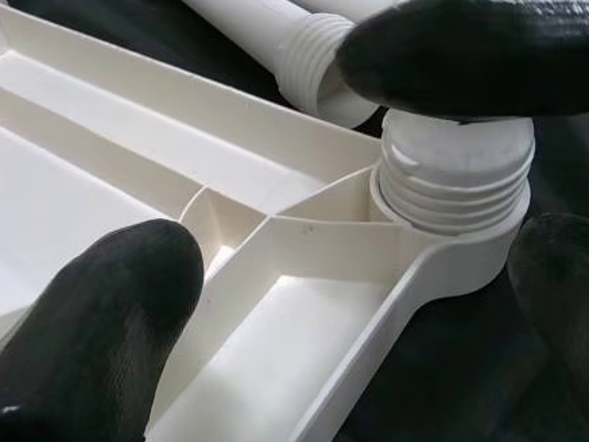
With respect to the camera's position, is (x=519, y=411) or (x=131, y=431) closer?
(x=131, y=431)

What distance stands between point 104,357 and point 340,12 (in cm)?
24.1

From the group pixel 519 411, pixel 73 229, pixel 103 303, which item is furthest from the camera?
pixel 73 229

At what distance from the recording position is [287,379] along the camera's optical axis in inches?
6.62

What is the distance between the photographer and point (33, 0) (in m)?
0.37

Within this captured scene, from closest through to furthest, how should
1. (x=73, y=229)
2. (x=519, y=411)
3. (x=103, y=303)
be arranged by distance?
(x=103, y=303)
(x=519, y=411)
(x=73, y=229)

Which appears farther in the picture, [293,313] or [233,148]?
[233,148]

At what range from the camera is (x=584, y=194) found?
0.20 metres

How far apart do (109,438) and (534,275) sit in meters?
0.07

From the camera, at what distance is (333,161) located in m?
0.21

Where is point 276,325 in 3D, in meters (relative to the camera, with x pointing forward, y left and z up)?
(0.182, 0.005, -0.034)

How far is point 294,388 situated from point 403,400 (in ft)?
0.11

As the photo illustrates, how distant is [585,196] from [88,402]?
0.20 meters

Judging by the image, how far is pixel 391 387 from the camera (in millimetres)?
164

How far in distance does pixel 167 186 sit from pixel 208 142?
0.04 metres

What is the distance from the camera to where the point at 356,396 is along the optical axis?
0.16 metres

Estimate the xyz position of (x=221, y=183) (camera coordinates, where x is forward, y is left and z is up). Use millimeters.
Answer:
(229, 30, 15)

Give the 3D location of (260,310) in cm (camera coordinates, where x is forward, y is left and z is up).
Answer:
(18.7, 1.1, -3.0)

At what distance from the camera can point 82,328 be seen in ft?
0.22

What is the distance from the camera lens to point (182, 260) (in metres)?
0.09

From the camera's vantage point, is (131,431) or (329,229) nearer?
(131,431)

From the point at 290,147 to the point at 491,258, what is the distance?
0.09 metres

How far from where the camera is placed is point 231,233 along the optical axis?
200 mm
